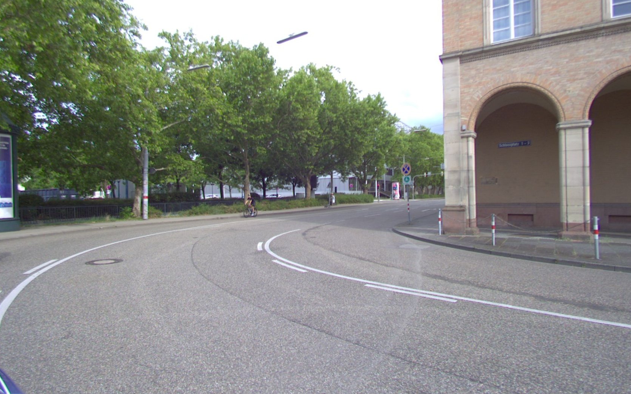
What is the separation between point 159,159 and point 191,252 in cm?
2282

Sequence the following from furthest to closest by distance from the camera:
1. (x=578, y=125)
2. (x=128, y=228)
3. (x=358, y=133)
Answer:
(x=358, y=133)
(x=128, y=228)
(x=578, y=125)

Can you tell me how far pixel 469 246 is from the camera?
1056cm

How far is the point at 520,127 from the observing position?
14767 mm

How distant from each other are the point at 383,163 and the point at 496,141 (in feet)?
150

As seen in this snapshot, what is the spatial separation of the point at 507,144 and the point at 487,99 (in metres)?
3.22

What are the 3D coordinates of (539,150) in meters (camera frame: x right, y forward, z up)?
(8.32, 14.45, 1.68)

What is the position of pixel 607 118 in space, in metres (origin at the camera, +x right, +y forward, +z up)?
(10.06, 13.44, 2.62)

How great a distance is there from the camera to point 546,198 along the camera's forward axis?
14392 mm

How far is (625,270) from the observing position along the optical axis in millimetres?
7664

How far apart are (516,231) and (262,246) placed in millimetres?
8785

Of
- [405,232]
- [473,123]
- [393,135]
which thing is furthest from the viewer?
[393,135]

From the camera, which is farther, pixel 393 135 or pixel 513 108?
pixel 393 135

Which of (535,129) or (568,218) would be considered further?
(535,129)

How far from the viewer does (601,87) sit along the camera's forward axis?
10957 mm

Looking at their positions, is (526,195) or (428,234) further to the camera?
(526,195)

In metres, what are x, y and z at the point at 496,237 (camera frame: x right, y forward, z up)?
(5.62, 12.05, -1.23)

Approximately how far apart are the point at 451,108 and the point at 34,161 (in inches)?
961

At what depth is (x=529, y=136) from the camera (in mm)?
14622

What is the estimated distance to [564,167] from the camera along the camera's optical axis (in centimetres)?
1144

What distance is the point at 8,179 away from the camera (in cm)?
1503

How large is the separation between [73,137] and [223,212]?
40.2 feet

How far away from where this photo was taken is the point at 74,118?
2101cm
